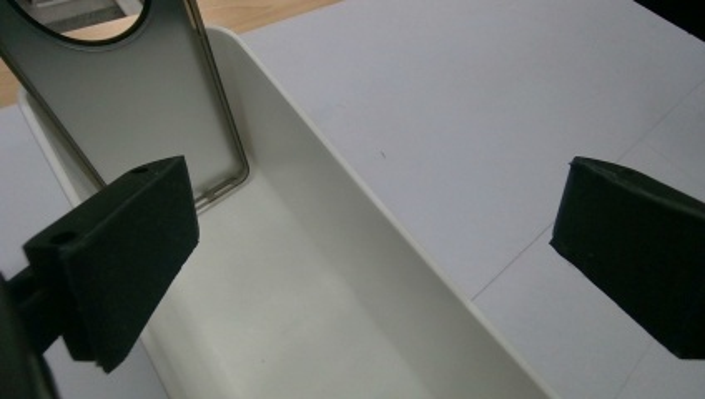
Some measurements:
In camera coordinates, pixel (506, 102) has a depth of 33.6 centimetres.
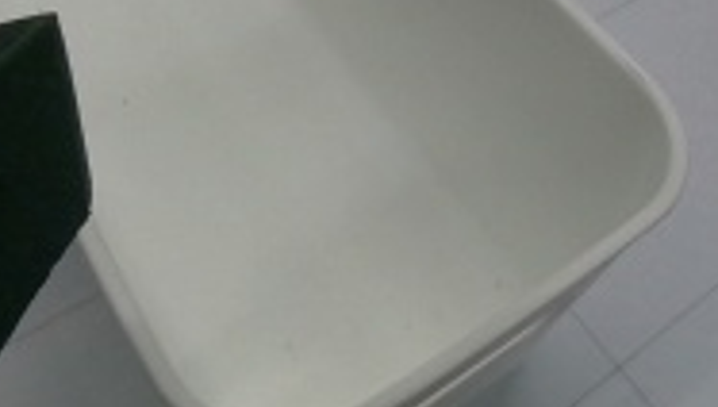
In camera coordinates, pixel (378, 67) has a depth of 24.1 centimetres.
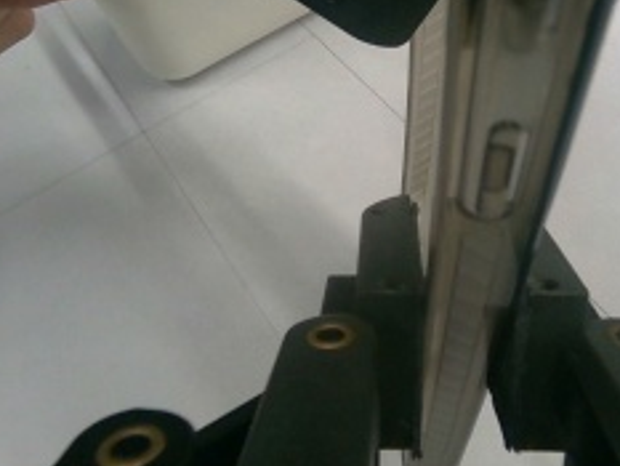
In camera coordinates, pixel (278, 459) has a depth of 5.3 centimetres.
